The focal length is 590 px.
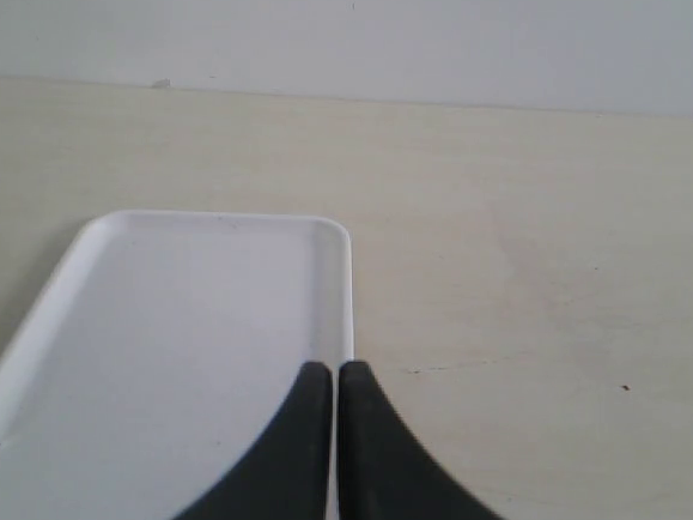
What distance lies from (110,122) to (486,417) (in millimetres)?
489

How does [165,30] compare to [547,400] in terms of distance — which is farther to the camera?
[165,30]

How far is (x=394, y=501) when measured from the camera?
2.78 inches

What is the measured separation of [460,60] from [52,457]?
1.800ft

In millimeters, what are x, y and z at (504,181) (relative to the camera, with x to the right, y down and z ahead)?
(147, -73, 549)

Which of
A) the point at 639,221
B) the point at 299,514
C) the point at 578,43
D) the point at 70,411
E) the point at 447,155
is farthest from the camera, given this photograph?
the point at 578,43

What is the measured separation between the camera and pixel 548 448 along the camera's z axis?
323 millimetres

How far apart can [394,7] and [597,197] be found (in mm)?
287

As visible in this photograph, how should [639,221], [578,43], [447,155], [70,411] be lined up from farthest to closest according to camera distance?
[578,43]
[447,155]
[639,221]
[70,411]

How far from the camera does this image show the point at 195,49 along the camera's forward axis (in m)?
0.66

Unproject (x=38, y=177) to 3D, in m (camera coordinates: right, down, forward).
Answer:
(-0.273, -0.073, 0.525)

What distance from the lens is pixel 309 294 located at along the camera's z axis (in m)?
0.41

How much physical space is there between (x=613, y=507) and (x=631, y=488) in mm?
17

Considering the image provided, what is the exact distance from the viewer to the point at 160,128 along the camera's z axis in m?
0.61

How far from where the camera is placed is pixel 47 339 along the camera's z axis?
36.8 cm

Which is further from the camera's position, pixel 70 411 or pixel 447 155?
pixel 447 155

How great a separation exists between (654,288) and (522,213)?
4.70 inches

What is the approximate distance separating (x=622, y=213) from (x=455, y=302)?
7.99 inches

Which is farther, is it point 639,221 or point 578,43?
point 578,43

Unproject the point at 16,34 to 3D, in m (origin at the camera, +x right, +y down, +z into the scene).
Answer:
(-0.372, -0.254, 0.663)

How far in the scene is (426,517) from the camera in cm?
6.7

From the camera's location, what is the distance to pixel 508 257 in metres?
0.46

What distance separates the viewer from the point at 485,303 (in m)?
0.41
